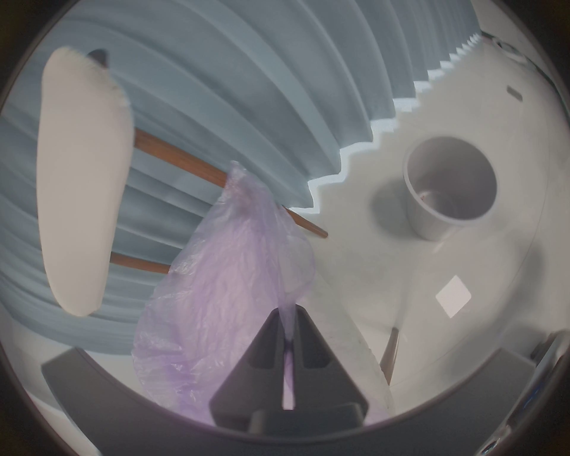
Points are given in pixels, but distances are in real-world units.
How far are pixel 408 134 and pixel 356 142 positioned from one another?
23.8cm

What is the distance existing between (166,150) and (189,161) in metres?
0.038

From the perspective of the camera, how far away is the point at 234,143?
33.8cm

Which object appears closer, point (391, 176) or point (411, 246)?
point (411, 246)

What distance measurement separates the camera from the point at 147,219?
1.281ft

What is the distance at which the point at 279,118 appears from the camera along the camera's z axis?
0.399 metres

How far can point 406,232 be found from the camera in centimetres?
41.9

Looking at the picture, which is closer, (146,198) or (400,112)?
(146,198)

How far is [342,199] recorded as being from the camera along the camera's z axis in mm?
599

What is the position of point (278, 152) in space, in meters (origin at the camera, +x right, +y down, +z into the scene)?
(-0.020, -0.264, 0.501)

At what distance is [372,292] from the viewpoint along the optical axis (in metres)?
0.429

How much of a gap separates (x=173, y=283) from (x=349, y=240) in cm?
52.9

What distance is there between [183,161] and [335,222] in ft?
1.761

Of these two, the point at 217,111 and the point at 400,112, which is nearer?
the point at 217,111

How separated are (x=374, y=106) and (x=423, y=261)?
0.623 meters

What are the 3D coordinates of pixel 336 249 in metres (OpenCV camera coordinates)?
(0.191, 0.077, 0.553)

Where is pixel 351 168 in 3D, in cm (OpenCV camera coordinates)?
(28.8, -25.8, 60.7)

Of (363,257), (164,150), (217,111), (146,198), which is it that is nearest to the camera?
(164,150)

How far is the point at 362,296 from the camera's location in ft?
1.455

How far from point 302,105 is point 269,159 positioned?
191 mm

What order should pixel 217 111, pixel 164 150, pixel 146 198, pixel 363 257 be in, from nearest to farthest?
pixel 164 150, pixel 217 111, pixel 146 198, pixel 363 257

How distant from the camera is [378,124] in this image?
559 millimetres

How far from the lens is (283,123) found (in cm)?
41.7
